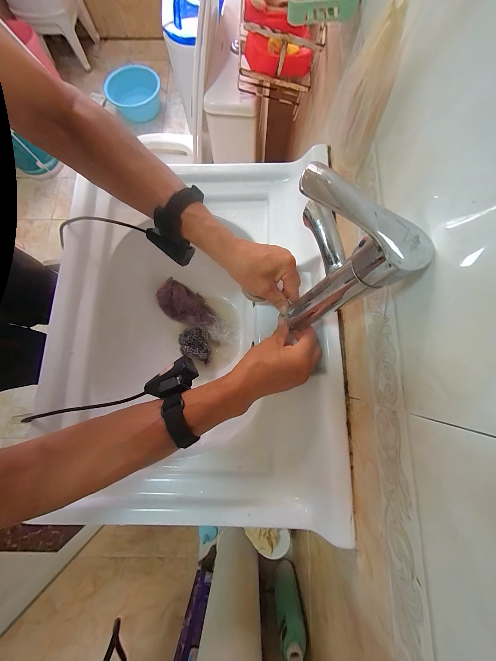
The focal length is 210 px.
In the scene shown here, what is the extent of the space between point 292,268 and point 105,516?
440 millimetres

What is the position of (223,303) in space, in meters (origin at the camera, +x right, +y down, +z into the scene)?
(-0.059, -0.067, 0.529)

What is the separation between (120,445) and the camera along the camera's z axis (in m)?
0.234

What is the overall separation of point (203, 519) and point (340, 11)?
68.7cm

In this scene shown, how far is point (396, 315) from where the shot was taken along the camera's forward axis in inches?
7.84

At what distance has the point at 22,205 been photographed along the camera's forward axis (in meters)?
1.260

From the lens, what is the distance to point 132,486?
0.321 m

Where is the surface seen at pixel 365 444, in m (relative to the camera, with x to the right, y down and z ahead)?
(0.139, 0.134, 0.251)

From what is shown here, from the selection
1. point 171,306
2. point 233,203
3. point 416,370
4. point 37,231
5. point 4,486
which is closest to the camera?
point 416,370

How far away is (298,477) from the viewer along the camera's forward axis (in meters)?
0.315

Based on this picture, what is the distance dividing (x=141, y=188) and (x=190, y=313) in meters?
0.278

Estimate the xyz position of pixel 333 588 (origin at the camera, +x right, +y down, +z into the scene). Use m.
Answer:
(0.139, 0.418, 0.344)

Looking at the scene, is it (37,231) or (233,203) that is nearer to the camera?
(233,203)

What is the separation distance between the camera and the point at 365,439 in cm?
25.1

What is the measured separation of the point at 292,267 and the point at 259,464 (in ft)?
1.009

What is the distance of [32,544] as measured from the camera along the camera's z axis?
0.979 metres

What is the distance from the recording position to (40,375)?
20.48 inches

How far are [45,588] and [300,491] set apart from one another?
36.35 inches

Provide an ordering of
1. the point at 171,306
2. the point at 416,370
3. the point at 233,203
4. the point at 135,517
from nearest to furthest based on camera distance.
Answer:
1. the point at 416,370
2. the point at 135,517
3. the point at 233,203
4. the point at 171,306

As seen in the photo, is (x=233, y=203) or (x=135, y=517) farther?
(x=233, y=203)

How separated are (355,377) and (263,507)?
22.6 cm

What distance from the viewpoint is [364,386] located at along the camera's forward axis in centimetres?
25.1

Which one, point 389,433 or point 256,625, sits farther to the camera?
point 256,625
